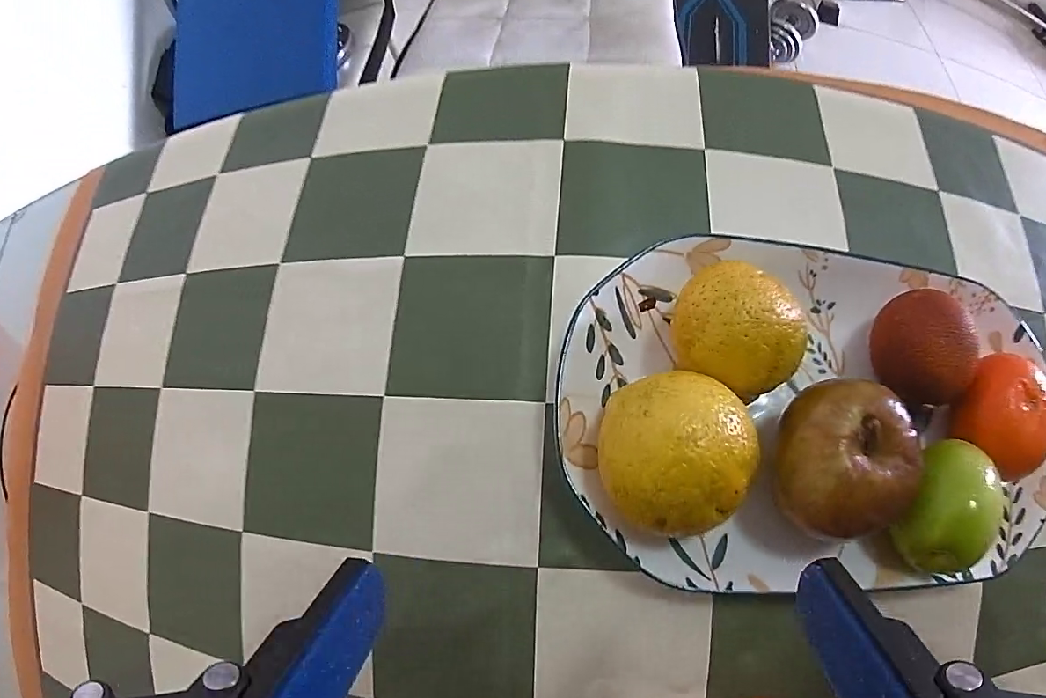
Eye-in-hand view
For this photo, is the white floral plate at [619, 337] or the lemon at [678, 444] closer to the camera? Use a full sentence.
Of the white floral plate at [619, 337] and the lemon at [678, 444], the shallower in depth is the lemon.
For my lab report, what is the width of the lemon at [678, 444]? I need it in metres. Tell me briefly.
Measured across, the lemon at [678, 444] comes to 0.056 metres.
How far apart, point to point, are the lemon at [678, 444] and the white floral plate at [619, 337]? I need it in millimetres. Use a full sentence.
The real-world distance between the lemon at [678, 444] and the white floral plate at [619, 337] is approximately 74 millimetres.
